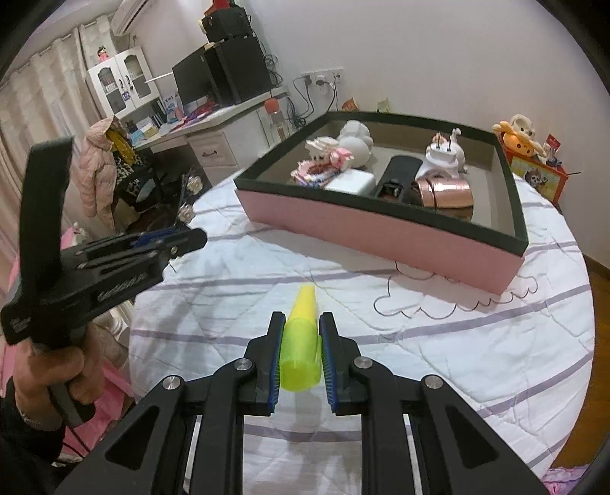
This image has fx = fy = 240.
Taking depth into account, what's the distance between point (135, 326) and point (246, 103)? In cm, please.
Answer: 110.8 centimetres
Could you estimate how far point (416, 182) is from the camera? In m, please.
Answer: I'd estimate 0.183 metres.
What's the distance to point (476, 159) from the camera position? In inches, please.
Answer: 9.8 inches.
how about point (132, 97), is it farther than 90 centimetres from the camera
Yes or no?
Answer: yes
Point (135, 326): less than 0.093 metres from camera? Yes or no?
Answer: no
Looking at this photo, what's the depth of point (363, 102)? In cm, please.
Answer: Maybe 97.0 centimetres.
